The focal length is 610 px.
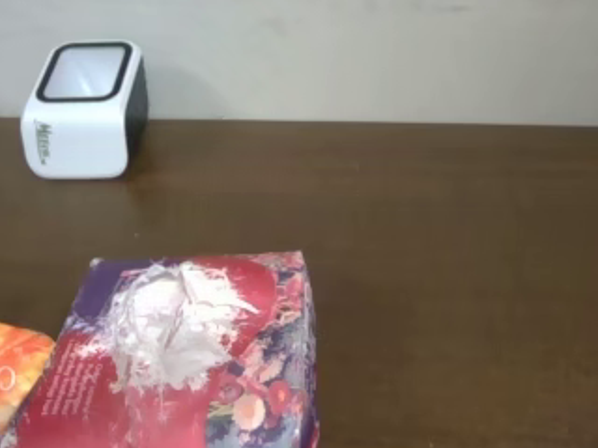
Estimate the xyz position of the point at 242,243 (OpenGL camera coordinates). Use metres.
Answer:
(-0.041, -0.014, -0.439)

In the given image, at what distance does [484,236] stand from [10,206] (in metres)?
0.375

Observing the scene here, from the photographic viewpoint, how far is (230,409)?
238 millimetres

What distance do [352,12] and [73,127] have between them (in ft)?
0.913

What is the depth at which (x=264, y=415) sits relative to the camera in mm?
237

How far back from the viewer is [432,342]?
13.68 inches

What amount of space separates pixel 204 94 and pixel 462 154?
0.270 metres

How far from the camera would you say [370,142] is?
0.581 m

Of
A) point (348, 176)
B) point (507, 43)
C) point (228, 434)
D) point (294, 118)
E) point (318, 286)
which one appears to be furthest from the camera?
point (294, 118)

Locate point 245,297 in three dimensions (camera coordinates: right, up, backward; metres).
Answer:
(-0.025, -0.035, -0.290)

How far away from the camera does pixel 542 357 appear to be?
0.336 m

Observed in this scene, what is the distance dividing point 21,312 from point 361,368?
0.214 metres

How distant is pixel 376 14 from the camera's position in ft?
1.880

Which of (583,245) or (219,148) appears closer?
(583,245)

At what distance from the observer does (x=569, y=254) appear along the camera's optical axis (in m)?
0.419

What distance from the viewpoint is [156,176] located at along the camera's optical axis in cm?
53.4

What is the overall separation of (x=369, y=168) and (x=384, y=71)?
127 mm

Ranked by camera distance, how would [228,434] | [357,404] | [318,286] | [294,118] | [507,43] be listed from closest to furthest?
1. [228,434]
2. [357,404]
3. [318,286]
4. [507,43]
5. [294,118]

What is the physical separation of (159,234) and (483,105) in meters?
0.356

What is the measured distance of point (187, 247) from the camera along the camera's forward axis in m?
0.436

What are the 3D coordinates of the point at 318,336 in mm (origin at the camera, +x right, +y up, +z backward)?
(11, -65, -354)

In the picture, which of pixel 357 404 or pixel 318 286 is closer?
pixel 357 404

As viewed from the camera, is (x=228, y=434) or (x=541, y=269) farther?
(x=541, y=269)
